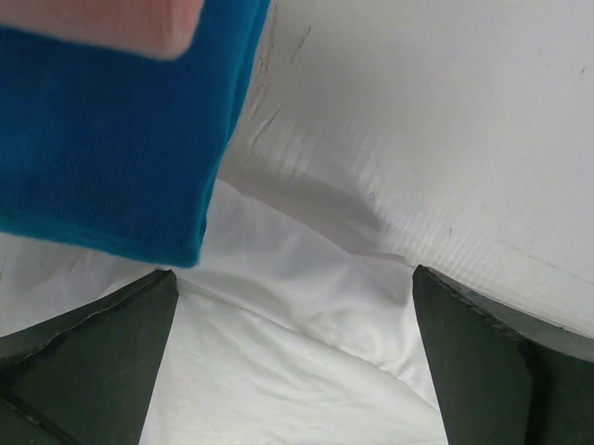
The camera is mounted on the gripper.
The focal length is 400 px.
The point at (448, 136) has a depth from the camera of 15.9 cm.
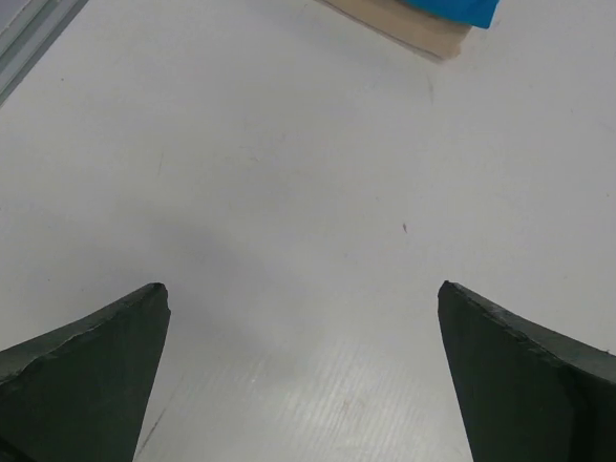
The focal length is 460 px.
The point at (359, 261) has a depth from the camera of 33.2 cm.
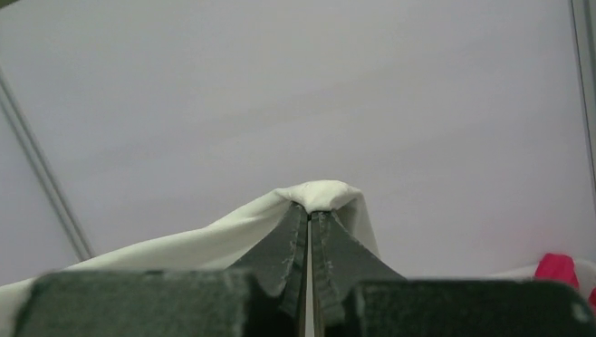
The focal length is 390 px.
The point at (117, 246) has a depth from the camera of 100.1 cm.
